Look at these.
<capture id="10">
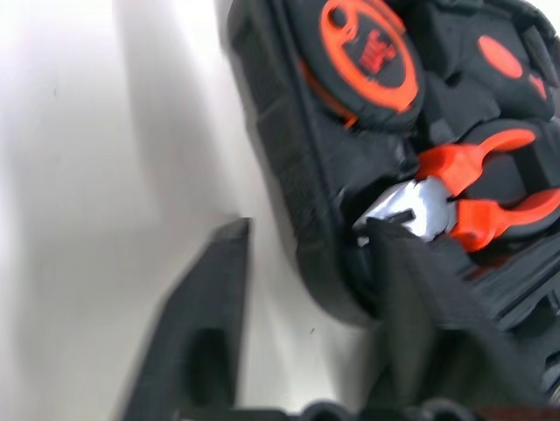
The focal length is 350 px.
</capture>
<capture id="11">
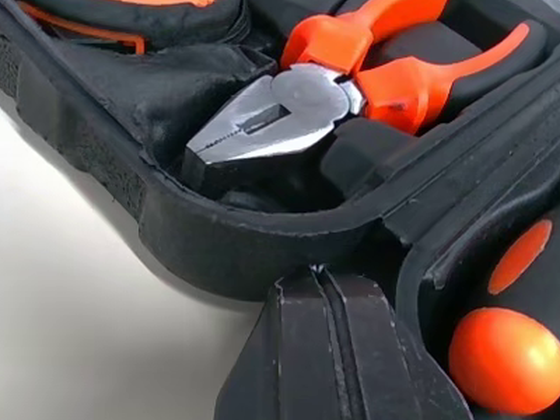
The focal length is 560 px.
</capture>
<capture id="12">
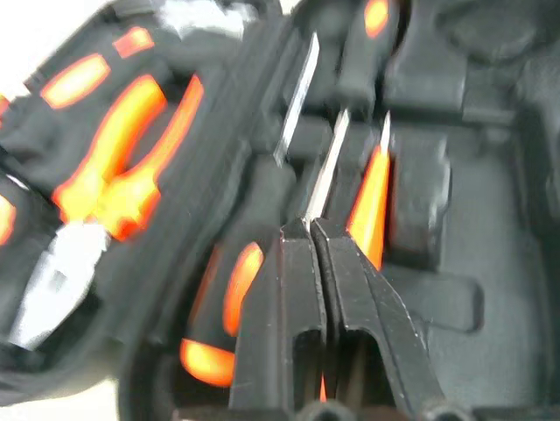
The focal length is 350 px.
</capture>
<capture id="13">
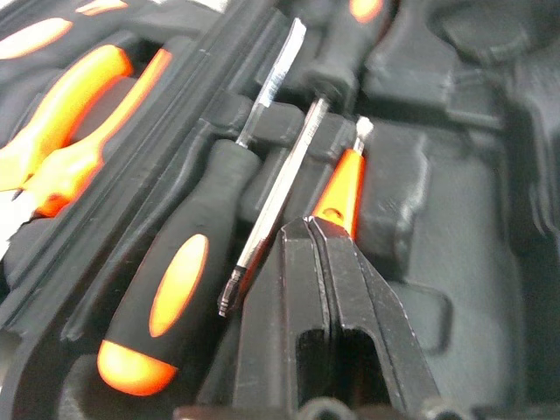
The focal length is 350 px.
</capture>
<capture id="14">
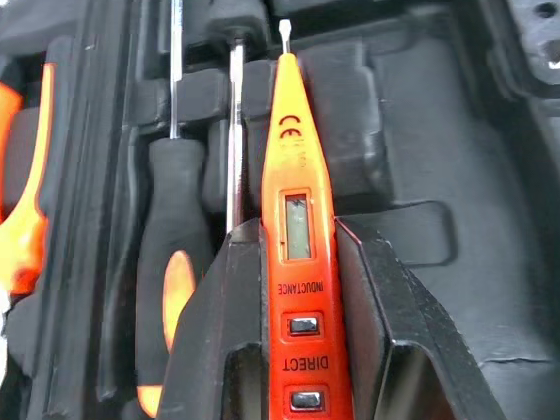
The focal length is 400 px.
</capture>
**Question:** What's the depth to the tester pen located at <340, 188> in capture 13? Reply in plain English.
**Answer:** Maybe 4.3 inches.

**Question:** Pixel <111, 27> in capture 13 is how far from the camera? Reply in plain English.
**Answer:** 6.9 inches from the camera.

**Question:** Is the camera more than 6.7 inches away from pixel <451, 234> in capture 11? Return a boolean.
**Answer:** False

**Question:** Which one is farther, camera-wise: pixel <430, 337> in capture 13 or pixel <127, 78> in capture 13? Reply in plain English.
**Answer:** Pixel <127, 78> in capture 13 is the more distant one.

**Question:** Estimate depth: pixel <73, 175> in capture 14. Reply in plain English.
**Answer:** Somewhere near 4.8 inches.

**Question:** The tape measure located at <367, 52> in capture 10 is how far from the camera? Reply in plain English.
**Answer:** The tape measure located at <367, 52> in capture 10 sits about 4.7 inches away.

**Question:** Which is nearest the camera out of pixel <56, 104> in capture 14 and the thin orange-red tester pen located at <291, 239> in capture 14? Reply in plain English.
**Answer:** The thin orange-red tester pen located at <291, 239> in capture 14 sits closer.

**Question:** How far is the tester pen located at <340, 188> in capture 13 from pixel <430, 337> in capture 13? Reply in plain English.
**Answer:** Approximately 2.0 inches.

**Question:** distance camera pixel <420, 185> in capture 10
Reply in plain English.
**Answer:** Around 4.8 inches.

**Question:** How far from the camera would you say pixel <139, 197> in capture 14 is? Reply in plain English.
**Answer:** Close to 4.8 inches.

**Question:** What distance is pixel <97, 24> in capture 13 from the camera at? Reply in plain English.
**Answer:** 6.9 inches, roughly.

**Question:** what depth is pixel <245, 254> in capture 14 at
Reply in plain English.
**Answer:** About 3.2 inches from the camera.

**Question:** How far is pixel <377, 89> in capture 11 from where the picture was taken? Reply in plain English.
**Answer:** About 4.9 inches from the camera.

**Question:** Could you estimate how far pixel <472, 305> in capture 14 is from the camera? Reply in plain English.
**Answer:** It's roughly 4.1 inches from the lens.

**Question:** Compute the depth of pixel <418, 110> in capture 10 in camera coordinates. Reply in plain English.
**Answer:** 5.3 inches.

